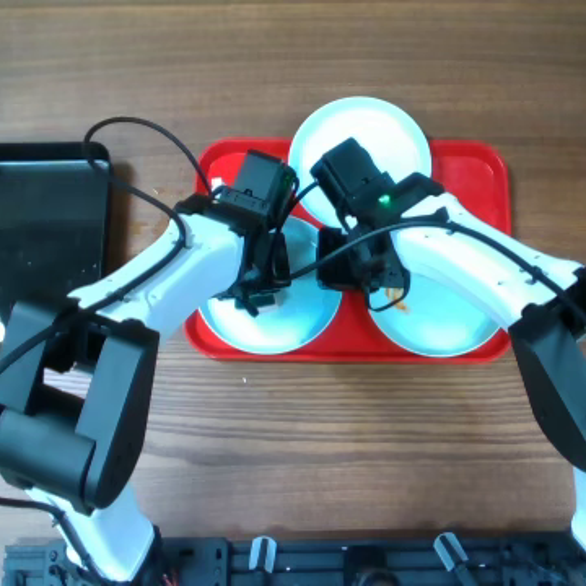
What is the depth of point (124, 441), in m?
0.48
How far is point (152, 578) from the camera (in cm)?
69.3
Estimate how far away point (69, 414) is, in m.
0.48
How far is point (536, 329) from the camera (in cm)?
47.9
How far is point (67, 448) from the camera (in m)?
0.47
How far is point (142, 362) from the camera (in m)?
0.46
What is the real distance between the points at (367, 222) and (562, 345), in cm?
24.4
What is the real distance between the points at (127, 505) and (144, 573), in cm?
12.0
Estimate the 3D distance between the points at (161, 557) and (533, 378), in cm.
40.9
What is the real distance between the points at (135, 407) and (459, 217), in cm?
29.6
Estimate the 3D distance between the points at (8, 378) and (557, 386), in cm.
35.0
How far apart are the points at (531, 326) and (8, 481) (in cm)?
36.6
